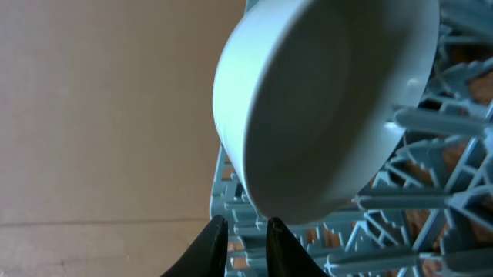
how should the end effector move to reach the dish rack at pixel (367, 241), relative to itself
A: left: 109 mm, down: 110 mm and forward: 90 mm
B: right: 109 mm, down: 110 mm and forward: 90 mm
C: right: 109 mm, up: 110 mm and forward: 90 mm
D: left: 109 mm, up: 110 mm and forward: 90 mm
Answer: B
